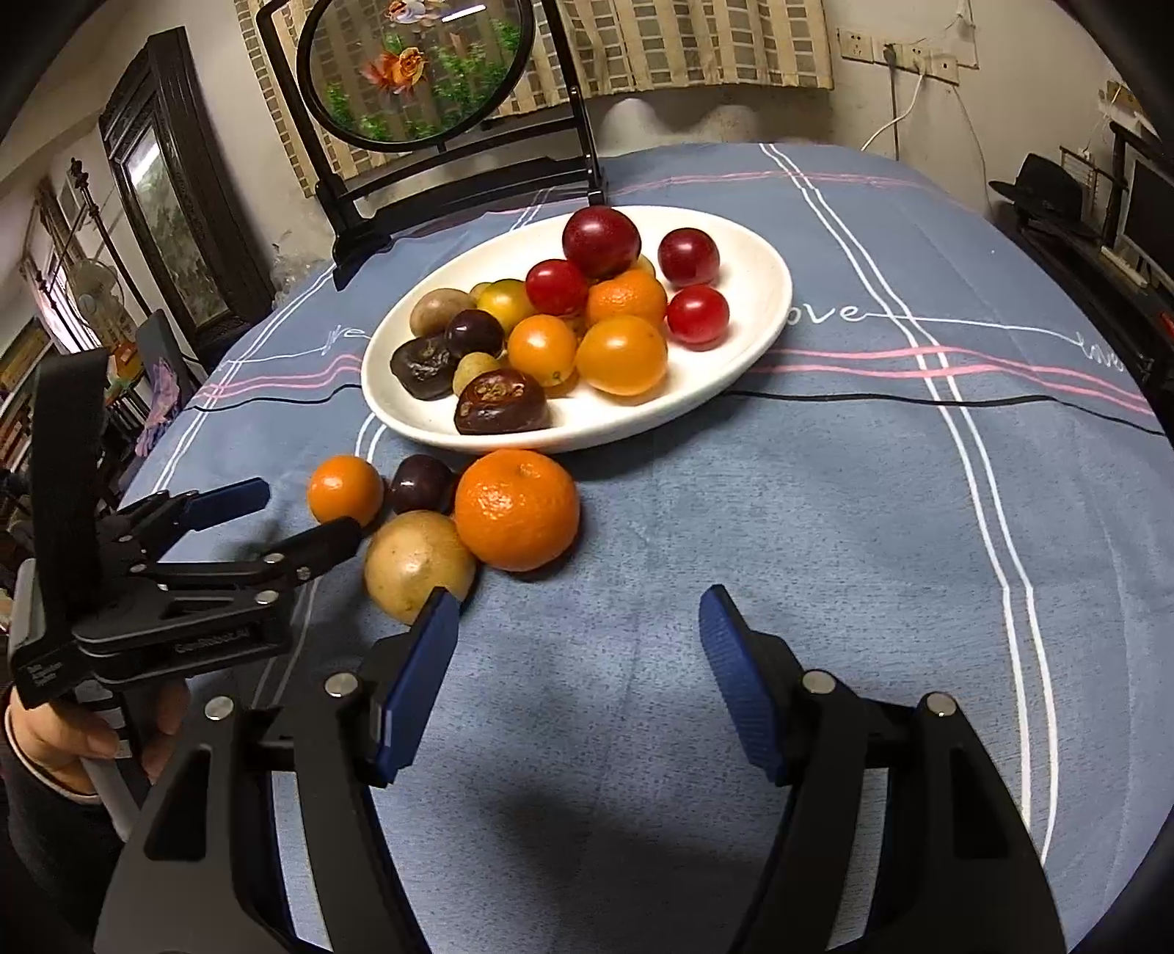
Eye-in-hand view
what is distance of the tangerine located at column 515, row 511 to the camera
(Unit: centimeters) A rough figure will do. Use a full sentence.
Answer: Measured from the camera, the tangerine located at column 515, row 511 is 15 centimeters away.
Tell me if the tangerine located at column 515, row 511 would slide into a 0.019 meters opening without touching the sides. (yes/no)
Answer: no
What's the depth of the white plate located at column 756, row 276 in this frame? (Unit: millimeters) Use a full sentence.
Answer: The white plate located at column 756, row 276 appears at a camera distance of 230 millimeters.
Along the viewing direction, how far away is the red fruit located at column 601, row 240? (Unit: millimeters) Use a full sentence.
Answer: Along the camera's viewing axis, the red fruit located at column 601, row 240 is 202 millimeters out.
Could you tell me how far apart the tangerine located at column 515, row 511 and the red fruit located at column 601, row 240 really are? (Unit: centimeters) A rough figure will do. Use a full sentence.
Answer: The tangerine located at column 515, row 511 and the red fruit located at column 601, row 240 are 14 centimeters apart.
